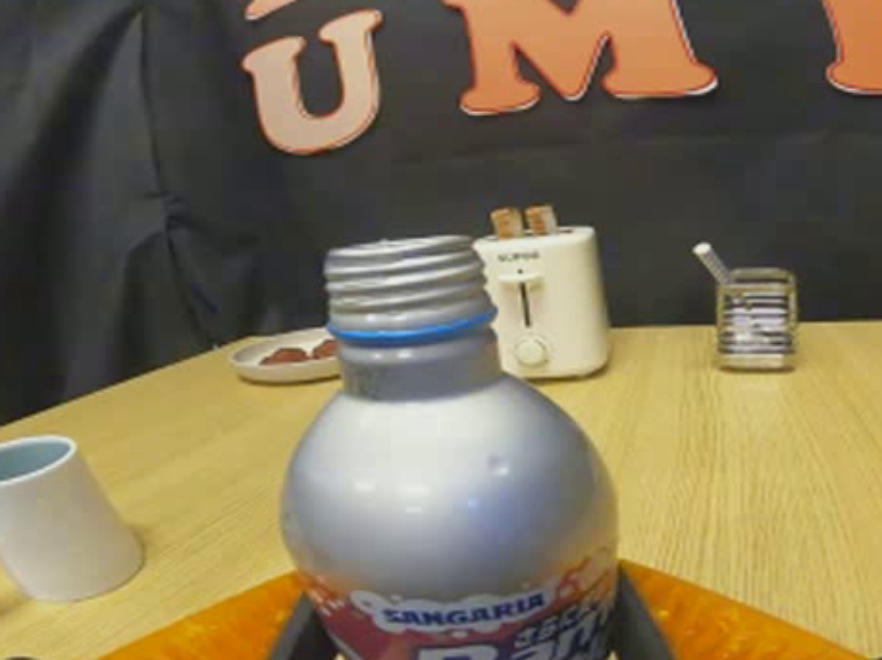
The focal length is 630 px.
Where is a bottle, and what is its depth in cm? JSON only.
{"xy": [449, 532], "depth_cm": 9.5}
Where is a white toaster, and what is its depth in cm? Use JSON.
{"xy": [547, 303], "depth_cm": 56.4}
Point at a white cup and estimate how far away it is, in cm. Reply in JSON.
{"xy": [37, 520], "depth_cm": 24.7}
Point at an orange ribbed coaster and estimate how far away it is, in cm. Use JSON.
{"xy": [746, 637], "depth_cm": 9.8}
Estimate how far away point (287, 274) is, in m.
1.075
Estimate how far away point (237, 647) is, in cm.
10.1
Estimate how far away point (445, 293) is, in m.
0.099
